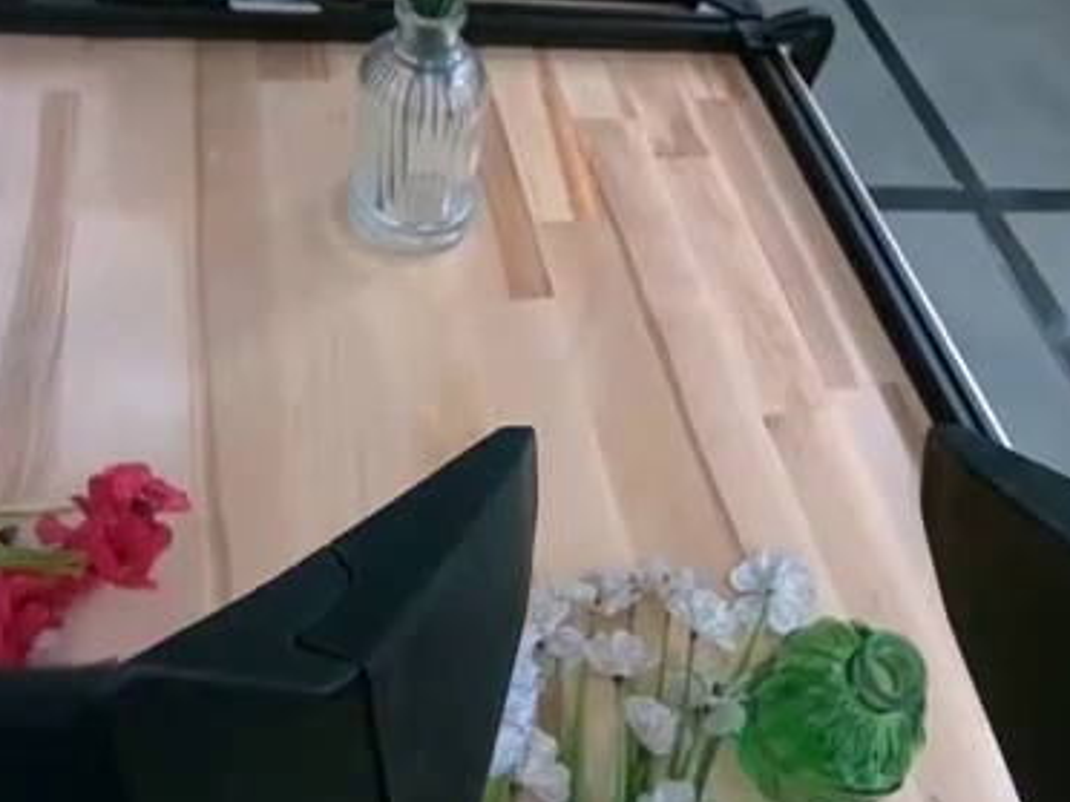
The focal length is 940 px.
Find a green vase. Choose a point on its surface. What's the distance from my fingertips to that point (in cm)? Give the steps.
Where the fingertips would meet: at (757, 473), depth ≈ 10.9 cm
Green vase: at (832, 737), depth ≈ 32.6 cm
Ahead = object depth - fingertip depth = 32.6 - 10.9 = 21.7 cm
Right of the fingertips ≈ 4.8 cm
Down from the fingertips ≈ 13.0 cm
Straight-line distance = √(ahead² + right² + down²) = √(21.7² + 4.8² + 13.0²) = 25.7 cm
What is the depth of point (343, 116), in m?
0.520
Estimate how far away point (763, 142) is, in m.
0.608
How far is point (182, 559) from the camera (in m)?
0.354
